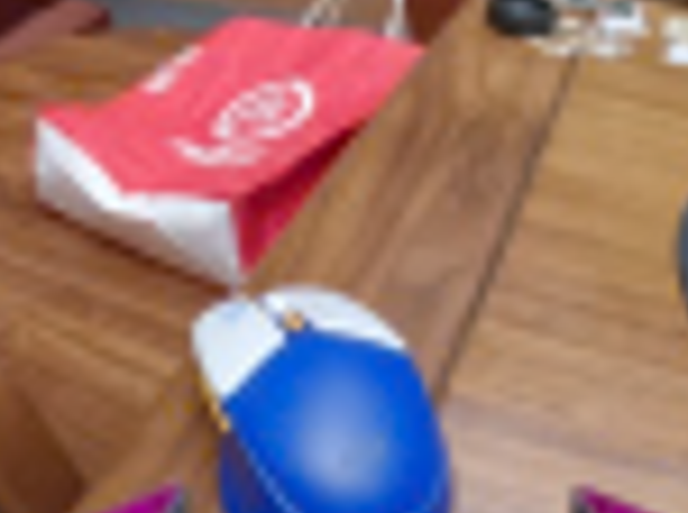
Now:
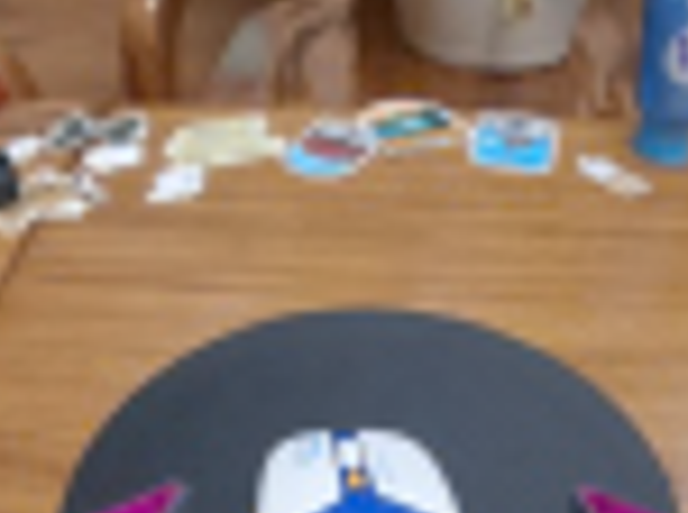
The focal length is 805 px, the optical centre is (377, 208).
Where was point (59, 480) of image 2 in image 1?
[670, 230]
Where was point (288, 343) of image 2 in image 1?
out of view
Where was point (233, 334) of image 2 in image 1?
out of view
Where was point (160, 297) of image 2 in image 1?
out of view
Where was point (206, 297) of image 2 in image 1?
out of view
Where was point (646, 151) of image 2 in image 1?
out of view
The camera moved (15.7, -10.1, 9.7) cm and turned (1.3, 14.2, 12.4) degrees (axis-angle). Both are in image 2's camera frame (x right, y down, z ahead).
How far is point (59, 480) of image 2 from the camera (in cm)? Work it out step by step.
Match in image 1: (670, 230)
Lens distortion: too large to triangulate
Depth by eye ≈ 26.5 cm
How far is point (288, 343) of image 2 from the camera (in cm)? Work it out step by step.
Match in image 1: out of view, so can't triangulate
Depth by eye ≈ 32.3 cm
